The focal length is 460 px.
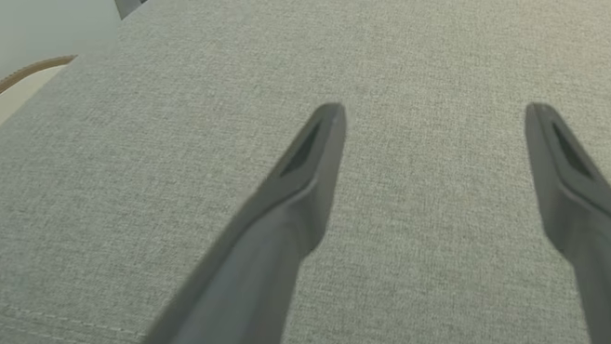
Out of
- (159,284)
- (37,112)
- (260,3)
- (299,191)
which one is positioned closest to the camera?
(299,191)

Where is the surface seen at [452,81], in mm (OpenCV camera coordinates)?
(94, -58, 280)

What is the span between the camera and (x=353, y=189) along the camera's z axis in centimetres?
24.0

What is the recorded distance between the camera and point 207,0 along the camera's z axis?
0.389 meters

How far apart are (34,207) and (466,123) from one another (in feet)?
0.751

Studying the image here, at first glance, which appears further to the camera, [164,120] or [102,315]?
[164,120]

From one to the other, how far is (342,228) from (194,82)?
5.64 inches

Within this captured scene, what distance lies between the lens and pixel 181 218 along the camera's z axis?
0.244 m

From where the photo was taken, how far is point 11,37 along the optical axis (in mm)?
678

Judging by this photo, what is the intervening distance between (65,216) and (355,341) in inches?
6.02

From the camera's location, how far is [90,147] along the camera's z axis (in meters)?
0.279

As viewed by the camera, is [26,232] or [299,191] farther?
[26,232]

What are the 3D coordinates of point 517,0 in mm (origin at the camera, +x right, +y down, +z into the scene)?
(179, -145, 345)

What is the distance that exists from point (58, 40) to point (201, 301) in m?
0.810

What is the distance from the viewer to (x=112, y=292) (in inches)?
9.19

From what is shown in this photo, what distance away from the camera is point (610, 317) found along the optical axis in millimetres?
60

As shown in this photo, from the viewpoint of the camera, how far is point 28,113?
0.316 m

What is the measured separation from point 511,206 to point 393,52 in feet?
0.455

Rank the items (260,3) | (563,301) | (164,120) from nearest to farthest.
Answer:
(563,301) < (164,120) < (260,3)

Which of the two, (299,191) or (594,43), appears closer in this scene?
(299,191)

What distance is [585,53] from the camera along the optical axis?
28.9 cm

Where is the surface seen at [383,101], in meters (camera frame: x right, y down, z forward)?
(0.047, -0.043, 0.275)

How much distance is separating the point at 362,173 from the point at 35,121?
0.199 metres
